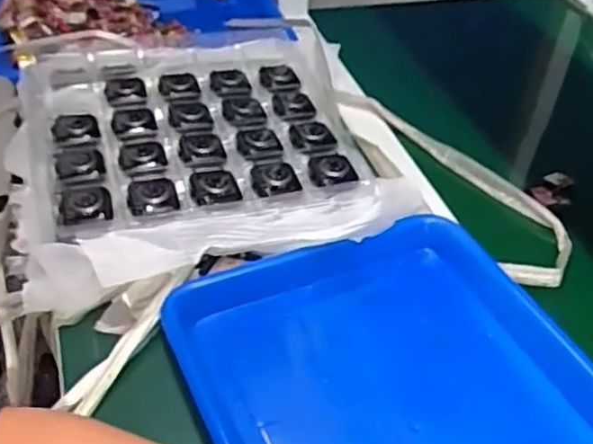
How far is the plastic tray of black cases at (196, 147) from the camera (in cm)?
63.8
